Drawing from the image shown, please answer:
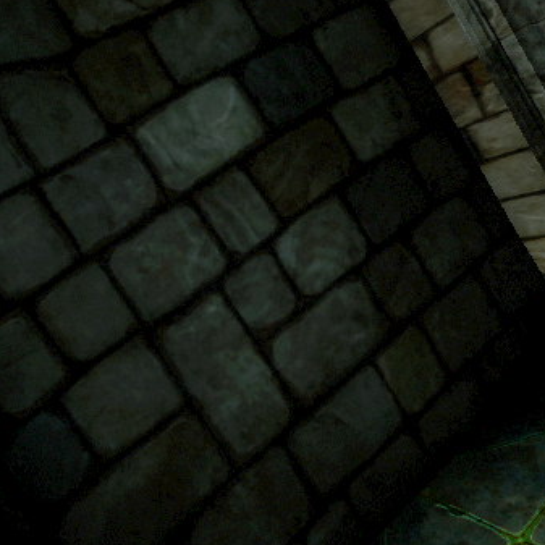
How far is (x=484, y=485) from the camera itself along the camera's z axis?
247cm

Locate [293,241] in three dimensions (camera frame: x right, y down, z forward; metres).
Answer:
(0.08, -0.14, 2.37)

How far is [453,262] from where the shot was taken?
9.13 ft

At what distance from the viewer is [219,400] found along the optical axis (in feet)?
7.13

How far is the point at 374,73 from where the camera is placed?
2.64 metres

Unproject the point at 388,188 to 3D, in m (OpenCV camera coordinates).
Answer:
(0.54, -0.41, 2.64)

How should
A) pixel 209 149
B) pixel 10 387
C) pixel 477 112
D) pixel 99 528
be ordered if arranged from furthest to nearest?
pixel 477 112 → pixel 209 149 → pixel 99 528 → pixel 10 387

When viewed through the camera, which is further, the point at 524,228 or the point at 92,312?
the point at 524,228

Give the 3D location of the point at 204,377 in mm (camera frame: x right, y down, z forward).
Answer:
(-294, 434, 2144)

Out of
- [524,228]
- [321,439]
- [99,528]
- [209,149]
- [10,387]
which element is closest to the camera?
[10,387]

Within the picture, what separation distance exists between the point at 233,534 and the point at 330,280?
1154 mm

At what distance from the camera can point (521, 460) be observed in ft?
8.21

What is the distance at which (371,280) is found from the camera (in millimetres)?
2556

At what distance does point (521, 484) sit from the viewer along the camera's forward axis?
239 centimetres

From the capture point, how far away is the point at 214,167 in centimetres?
222

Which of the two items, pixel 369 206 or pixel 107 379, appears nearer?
pixel 107 379

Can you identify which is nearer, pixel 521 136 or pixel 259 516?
pixel 259 516

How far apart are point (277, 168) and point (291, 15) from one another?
2.46ft

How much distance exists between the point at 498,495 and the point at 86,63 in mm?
2463

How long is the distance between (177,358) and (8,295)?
71cm

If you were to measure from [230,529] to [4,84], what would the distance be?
200 centimetres

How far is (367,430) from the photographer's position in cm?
250

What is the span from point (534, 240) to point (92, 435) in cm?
241
